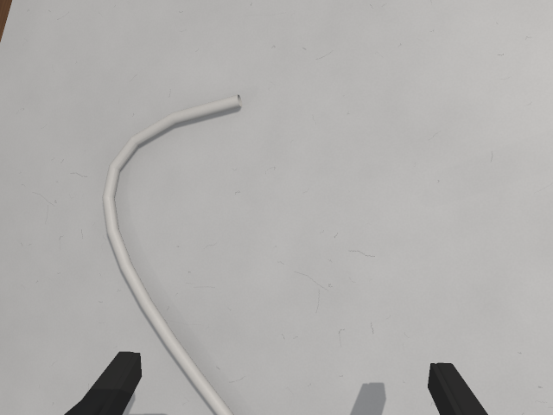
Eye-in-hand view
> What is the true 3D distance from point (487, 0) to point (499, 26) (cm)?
Approximately 1.3 cm
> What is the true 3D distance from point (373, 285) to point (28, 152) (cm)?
Approximately 20.5 cm
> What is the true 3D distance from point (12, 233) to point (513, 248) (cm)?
Approximately 25.6 cm
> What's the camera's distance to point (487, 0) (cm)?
Approximately 19.7 cm
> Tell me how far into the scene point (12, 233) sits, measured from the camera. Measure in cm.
Approximately 25.6 cm
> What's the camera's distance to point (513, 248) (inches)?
Approximately 7.3 in
